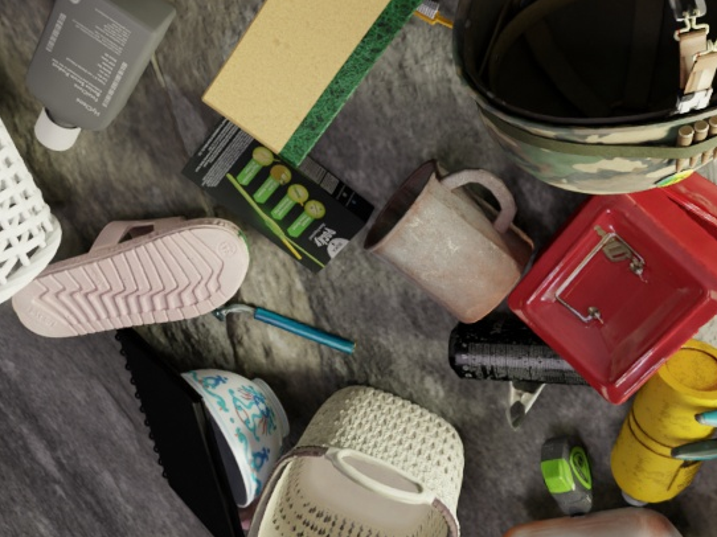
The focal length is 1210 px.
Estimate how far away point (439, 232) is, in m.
0.91
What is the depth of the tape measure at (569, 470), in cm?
110.4
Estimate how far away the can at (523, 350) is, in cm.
103.0
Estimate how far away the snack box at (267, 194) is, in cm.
103.1
